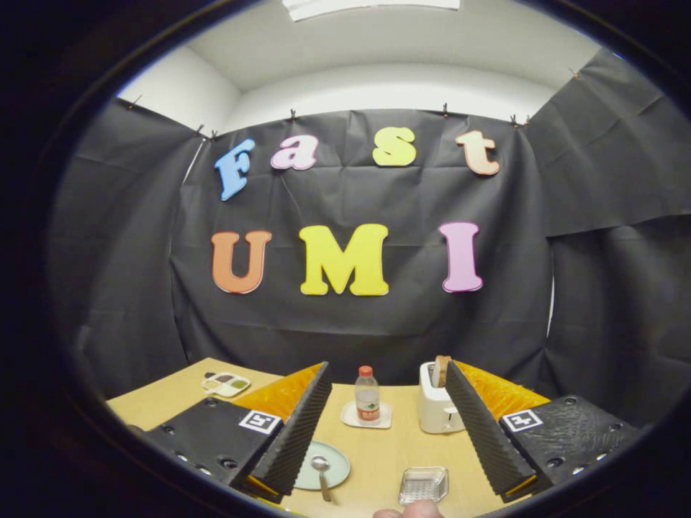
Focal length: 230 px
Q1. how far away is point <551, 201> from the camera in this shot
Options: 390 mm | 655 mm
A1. 655 mm

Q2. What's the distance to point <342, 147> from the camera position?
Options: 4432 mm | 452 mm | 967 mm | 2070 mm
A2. 967 mm

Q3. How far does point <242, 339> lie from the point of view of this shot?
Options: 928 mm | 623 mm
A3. 928 mm

